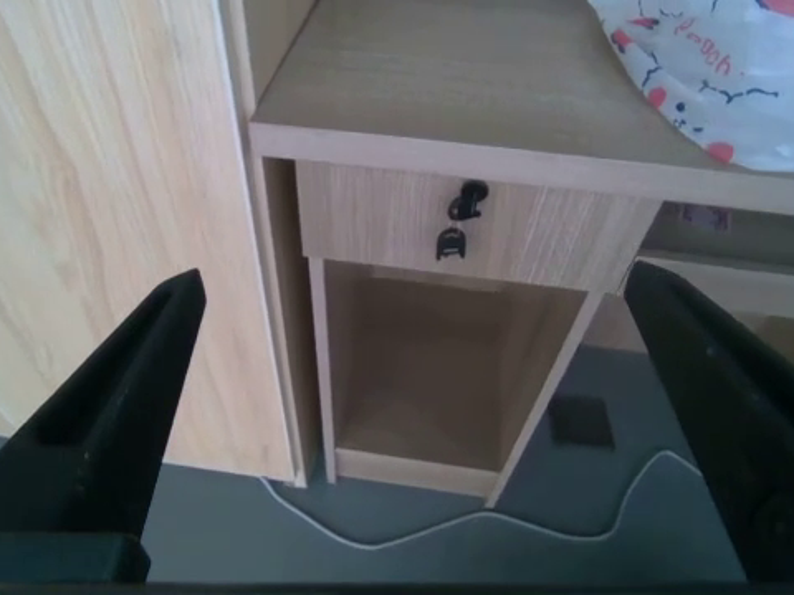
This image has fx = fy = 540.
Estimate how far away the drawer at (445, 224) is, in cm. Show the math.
Real size ~ 29.3 cm
Opposite edges: (300, 208), (636, 246)
Apparent size = sqrt((636 - 300)**2 + (246 - 208)**2) = 338 px
Distance from the camera = focal length * real size / apparent size = 540 * 29.3 / 338 = 46.8 cm
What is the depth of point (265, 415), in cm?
73.8
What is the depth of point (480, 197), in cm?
43.9
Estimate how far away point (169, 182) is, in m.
0.46
